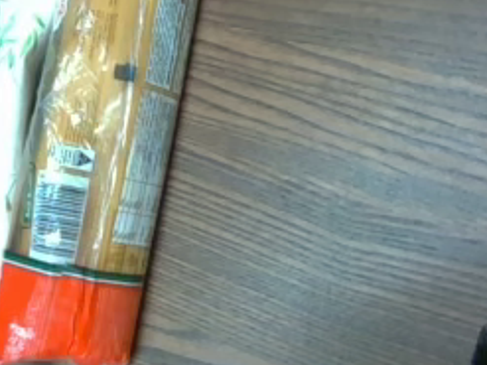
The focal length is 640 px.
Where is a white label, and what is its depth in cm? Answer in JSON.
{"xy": [154, 127], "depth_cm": 34.5}
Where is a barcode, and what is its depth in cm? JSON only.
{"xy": [58, 188], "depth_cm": 32.1}
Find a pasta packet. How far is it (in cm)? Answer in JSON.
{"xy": [111, 85], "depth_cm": 33.2}
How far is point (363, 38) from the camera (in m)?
0.337
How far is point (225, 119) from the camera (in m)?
0.356
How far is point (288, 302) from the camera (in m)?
0.326
